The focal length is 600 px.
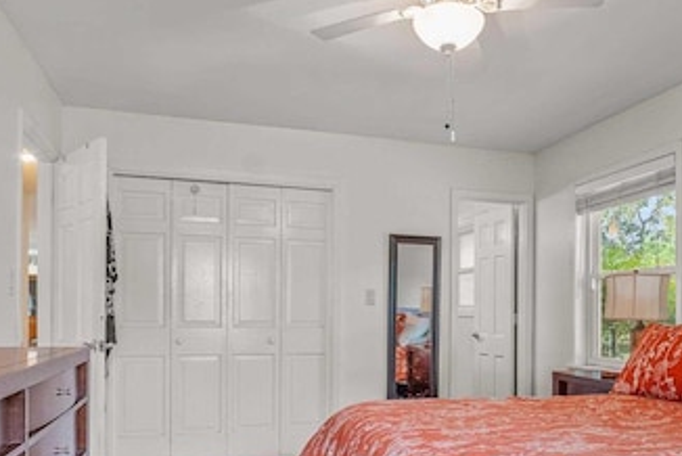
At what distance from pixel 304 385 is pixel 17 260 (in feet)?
7.04

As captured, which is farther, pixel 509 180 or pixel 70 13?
pixel 509 180

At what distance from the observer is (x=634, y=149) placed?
12.3 feet

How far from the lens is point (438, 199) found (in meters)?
4.68

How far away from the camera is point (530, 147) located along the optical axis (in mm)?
4771

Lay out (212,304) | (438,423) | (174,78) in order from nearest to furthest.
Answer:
1. (438,423)
2. (174,78)
3. (212,304)

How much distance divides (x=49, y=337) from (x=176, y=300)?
0.91 metres

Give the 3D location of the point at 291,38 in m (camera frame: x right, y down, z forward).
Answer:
(-0.23, -0.90, 3.08)

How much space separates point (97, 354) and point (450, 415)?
83.5 inches

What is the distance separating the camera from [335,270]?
440cm

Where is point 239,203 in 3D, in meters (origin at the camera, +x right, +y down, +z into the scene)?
(-0.71, -0.15, 4.37)

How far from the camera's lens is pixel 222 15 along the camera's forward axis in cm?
287

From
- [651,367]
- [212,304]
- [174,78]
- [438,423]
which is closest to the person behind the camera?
[438,423]

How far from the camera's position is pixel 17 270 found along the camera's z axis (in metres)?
2.87

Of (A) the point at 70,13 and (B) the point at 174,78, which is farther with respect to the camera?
(B) the point at 174,78

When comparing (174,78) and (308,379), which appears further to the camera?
(308,379)

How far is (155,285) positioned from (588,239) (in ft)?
10.0

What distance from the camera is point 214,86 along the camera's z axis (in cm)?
371

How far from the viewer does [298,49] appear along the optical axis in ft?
10.5

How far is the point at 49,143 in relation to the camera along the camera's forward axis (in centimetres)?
358

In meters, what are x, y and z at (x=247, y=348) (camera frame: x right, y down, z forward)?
(-0.66, 0.88, 4.26)

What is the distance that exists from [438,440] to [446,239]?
3028mm

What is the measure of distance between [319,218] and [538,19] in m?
2.19
